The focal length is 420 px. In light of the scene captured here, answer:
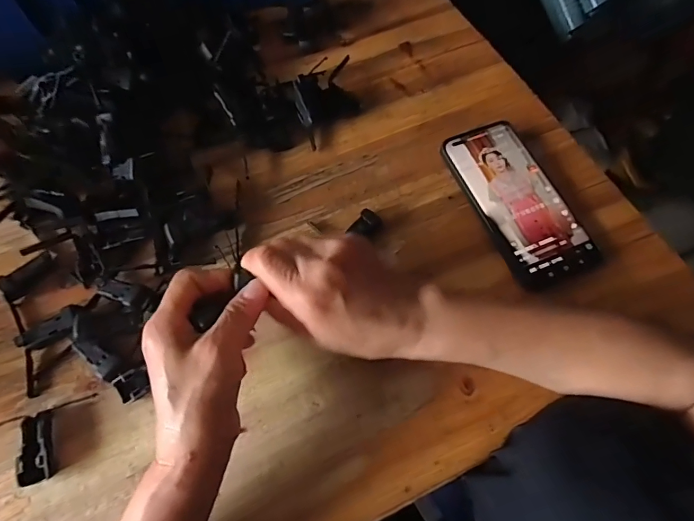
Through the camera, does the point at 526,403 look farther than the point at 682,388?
Yes

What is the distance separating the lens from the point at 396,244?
375 millimetres

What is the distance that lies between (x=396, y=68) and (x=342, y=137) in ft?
0.38

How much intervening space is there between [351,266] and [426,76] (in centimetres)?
30.1

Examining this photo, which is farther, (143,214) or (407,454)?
(143,214)

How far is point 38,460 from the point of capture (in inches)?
11.26

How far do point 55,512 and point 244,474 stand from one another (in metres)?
0.13

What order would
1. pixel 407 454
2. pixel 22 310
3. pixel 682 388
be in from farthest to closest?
pixel 22 310 → pixel 407 454 → pixel 682 388

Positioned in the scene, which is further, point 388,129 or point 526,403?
point 388,129

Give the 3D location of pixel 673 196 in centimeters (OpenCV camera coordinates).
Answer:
(84.6, -16.7, 109.2)

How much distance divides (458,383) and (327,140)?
0.859ft

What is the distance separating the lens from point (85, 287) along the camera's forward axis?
0.35 m

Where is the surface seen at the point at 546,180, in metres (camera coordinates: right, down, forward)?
(0.184, -0.074, 0.388)

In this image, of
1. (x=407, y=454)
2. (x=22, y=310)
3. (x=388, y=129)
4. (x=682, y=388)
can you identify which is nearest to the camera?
(x=682, y=388)

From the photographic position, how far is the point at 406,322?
0.869 ft

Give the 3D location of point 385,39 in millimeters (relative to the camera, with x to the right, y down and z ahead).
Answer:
(45, -258, 493)

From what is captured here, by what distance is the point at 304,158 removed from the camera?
41.6 cm

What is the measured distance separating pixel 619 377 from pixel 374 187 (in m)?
0.25

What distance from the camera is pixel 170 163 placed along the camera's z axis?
39.1 cm

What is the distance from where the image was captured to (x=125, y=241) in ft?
1.19

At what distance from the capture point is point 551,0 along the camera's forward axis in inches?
23.07

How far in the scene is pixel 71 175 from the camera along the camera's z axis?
374mm

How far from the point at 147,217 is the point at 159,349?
0.551 feet
